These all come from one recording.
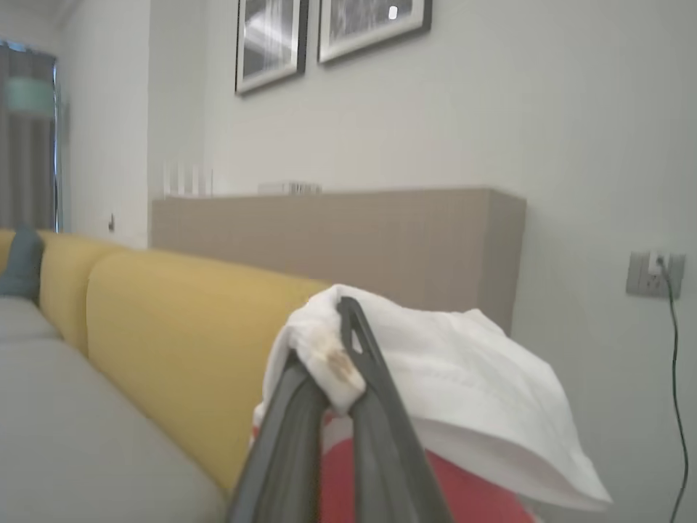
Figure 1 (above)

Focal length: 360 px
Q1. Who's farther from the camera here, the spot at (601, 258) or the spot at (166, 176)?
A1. The spot at (166, 176)

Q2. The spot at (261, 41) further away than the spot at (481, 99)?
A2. Yep

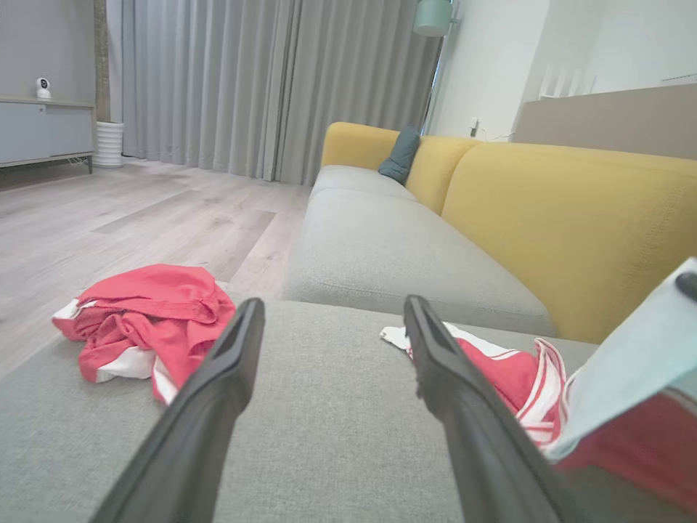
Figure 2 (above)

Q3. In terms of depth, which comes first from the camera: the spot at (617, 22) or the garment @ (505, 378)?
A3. The garment @ (505, 378)

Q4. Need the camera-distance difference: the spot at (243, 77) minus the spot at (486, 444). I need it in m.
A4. 3.40 m

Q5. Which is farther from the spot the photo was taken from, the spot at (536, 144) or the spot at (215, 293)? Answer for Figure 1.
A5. The spot at (536, 144)

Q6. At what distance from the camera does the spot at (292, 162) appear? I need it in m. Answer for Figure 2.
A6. 3.74 m

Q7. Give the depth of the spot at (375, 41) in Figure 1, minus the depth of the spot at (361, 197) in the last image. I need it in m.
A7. -0.36 m

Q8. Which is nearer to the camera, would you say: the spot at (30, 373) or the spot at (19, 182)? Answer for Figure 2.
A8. The spot at (30, 373)

